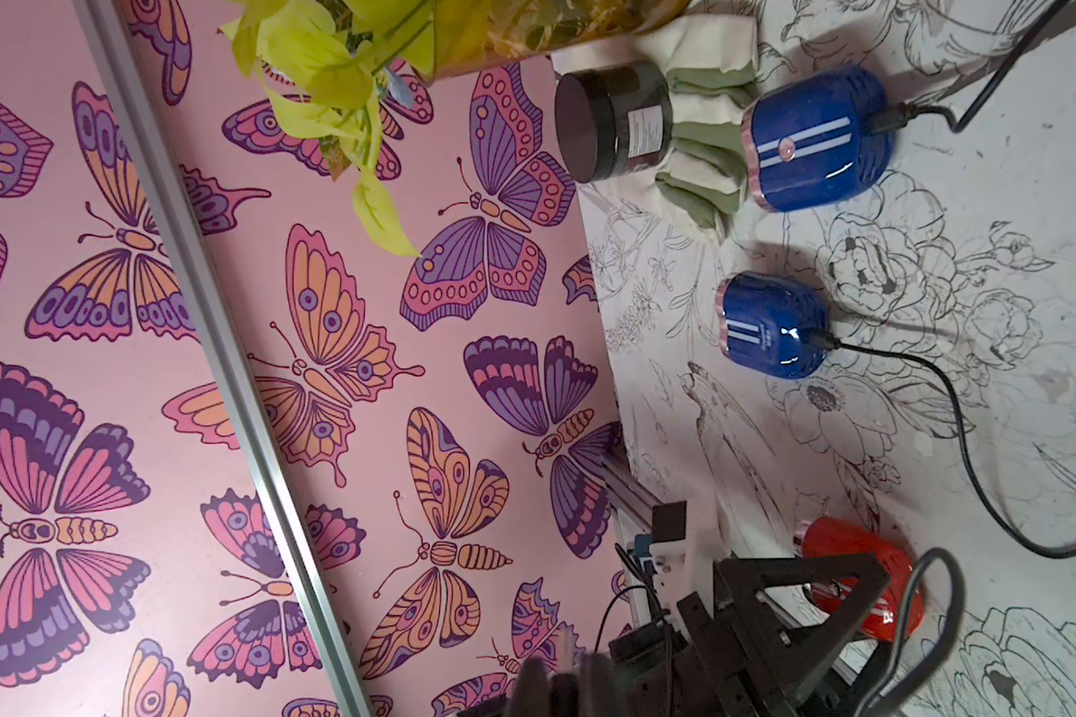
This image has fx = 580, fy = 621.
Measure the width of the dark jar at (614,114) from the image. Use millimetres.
It measures about 82 millimeters.
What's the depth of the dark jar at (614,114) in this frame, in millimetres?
377 millimeters.
